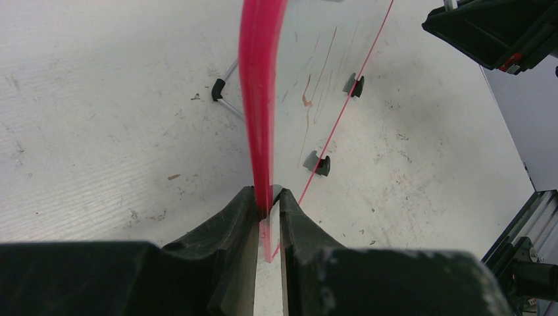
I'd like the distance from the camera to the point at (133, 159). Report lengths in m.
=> 0.272m or so.
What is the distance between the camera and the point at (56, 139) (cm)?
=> It's roughly 24.7cm from the lens.
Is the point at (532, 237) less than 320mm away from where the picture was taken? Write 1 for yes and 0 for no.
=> 0
